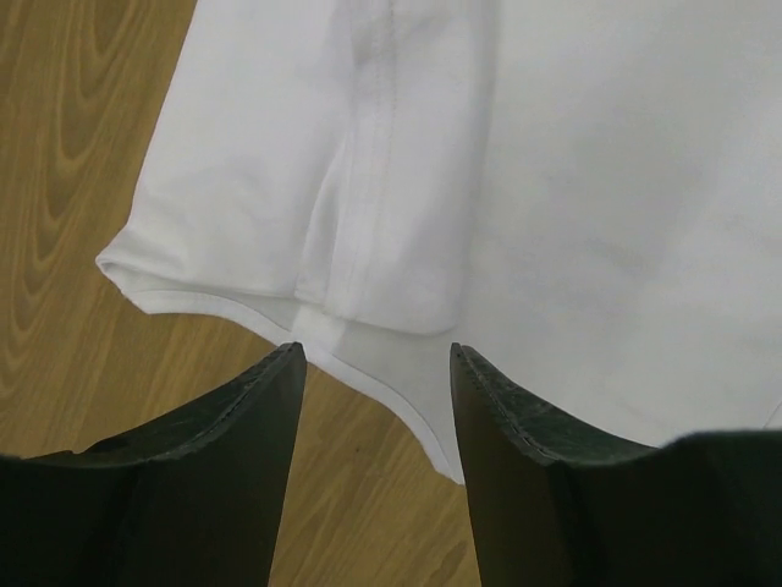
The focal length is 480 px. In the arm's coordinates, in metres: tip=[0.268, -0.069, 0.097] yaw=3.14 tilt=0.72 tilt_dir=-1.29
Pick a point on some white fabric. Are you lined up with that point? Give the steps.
White fabric: at (313, 207)
Spot straight below the gripper: (425, 299)
Offset right in the picture ≈ -0.054 m
Offset up in the picture ≈ 0.044 m
Picture right, in the arm's axes = (cos(yaw), sin(yaw)) = (cos(3.14), sin(3.14)) = (-1.000, 0.002)
Picture up, in the arm's axes = (-sin(yaw), cos(yaw)) = (-0.002, -1.000)
Move = offset right * picture right + offset up * picture up = -0.054 * (-1.000, 0.002) + 0.044 * (-0.002, -1.000) = (0.054, -0.044) m
Goal = tip + move = (0.268, -0.069) + (0.054, -0.044) = (0.322, -0.113) m
Distance to move = sqrt(0.054^2 + (-0.044)^2) = 0.070 m
Lined up (within 0.02 m)? 0.070 >= 0.02, so no
